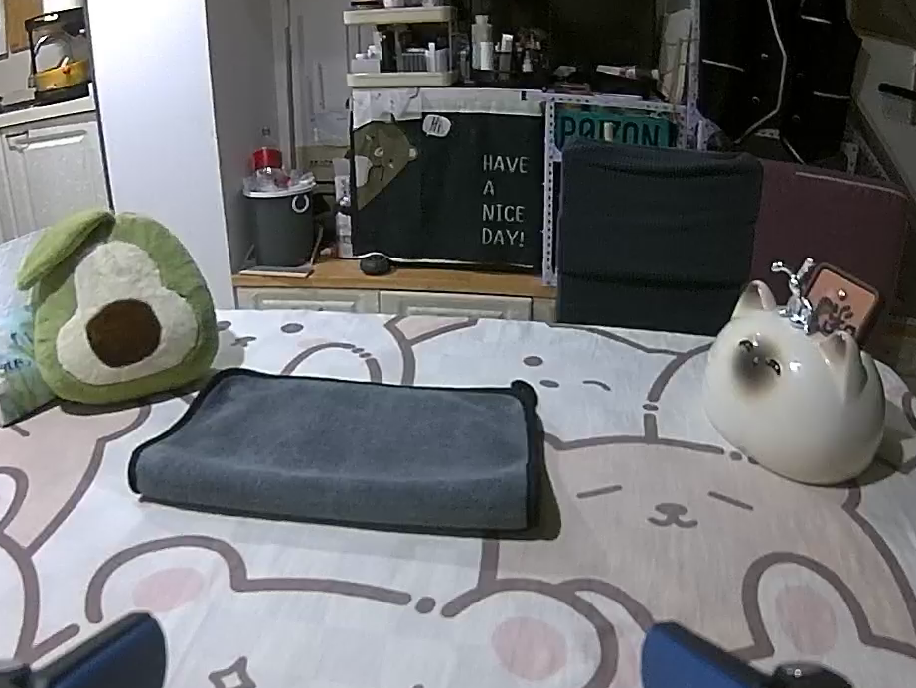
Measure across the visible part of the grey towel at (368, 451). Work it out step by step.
Real size: about 30.2 cm
Opposite edges: (148, 441), (541, 460)
Size in pixels = sqrt((541 - 148)^2 + (460 - 441)^2) = 393 px
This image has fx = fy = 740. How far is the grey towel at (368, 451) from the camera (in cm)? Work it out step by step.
Distance = focal length * real size / size in pixels = 740 * 30.2 / 393 = 56.9 cm
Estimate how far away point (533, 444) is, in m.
0.56
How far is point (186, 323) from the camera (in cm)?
64.8
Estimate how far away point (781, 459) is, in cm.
52.0
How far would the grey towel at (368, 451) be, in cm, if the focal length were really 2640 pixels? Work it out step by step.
Distance = focal length * real size / size in pixels = 2640 * 30.2 / 393 = 202.9 cm
